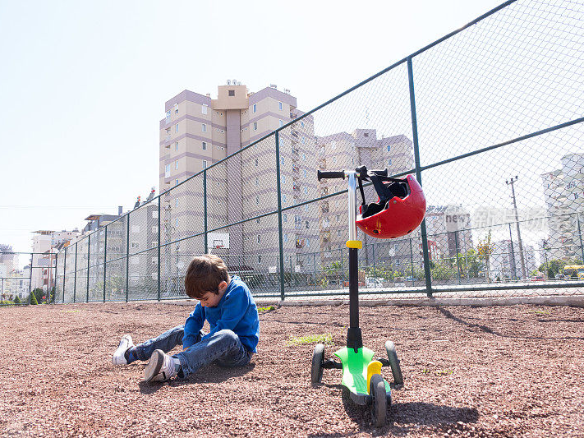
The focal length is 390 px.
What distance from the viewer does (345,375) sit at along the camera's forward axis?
141 cm

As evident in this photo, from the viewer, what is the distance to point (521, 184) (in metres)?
4.22

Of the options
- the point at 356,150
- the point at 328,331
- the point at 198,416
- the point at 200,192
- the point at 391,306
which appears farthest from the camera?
the point at 200,192

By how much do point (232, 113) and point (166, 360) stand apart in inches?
1464

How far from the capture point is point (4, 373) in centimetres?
211

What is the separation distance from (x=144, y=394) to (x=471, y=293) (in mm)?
4387

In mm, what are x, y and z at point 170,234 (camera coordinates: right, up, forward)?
(-4863, -620, 15585)

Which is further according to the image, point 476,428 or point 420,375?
point 420,375

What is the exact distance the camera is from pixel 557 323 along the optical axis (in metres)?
2.72

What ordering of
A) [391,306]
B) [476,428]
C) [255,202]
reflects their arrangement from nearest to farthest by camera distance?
[476,428]
[391,306]
[255,202]

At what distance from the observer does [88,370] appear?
2137mm

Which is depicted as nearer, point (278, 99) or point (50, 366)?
point (50, 366)

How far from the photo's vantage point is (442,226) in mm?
6209

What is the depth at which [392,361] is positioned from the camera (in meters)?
1.54

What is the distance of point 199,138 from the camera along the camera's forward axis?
3480cm

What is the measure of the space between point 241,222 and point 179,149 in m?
29.5

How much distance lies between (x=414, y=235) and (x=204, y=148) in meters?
30.4

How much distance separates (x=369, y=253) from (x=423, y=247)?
5.72 metres

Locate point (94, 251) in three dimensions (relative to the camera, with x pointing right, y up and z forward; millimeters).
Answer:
(-7989, -1322, 15762)

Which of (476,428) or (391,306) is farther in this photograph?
(391,306)

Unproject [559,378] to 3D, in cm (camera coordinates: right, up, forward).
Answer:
(105, -63, 151)

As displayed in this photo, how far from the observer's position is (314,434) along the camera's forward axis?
1153 millimetres

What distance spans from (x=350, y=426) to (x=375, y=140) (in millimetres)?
4971
